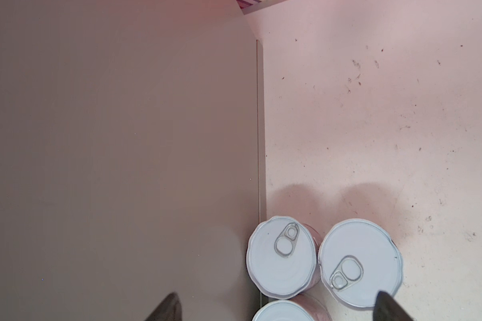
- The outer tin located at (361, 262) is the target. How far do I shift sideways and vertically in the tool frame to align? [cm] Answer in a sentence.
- Move 8 centimetres right and 11 centimetres down.
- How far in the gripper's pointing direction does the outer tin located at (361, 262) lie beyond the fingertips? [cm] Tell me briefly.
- 12 centimetres.
